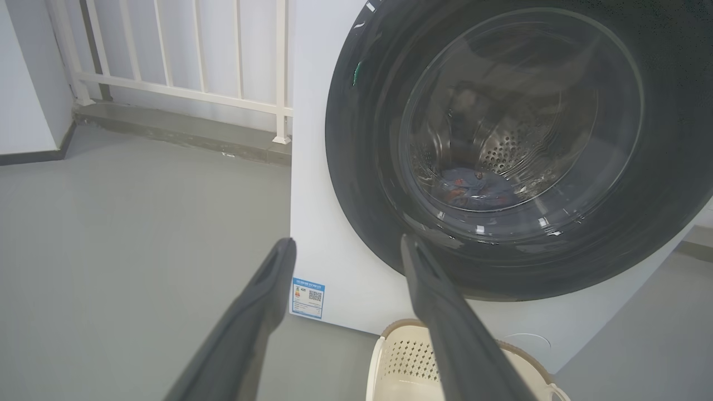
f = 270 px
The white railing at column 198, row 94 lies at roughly 122.7 cm from the camera.
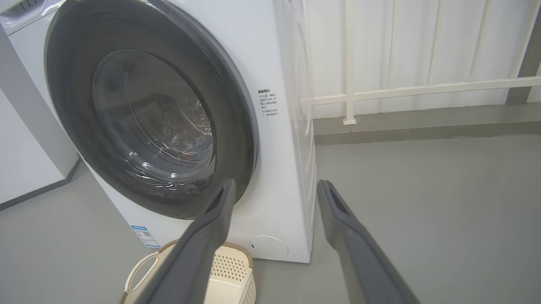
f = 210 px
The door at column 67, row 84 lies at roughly 40.8 cm from the camera.
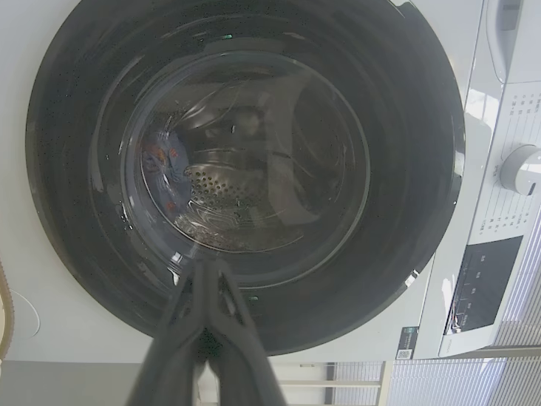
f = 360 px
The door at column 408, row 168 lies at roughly 41.3 cm from the camera.
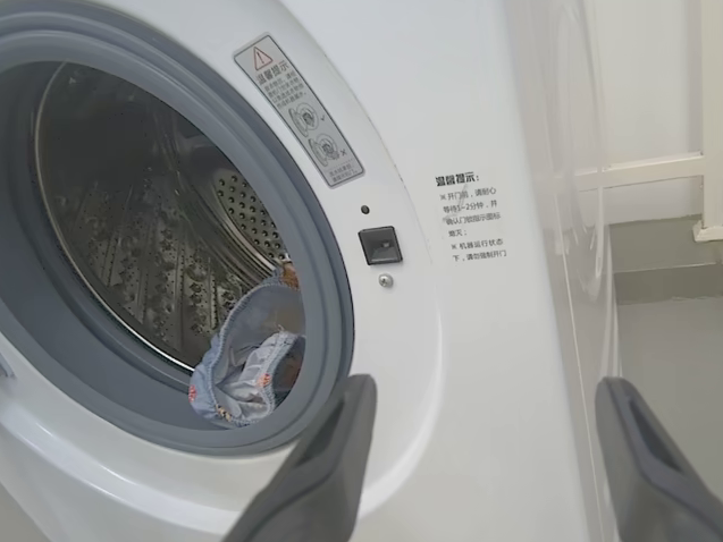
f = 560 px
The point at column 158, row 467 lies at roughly 52.9 cm from the camera.
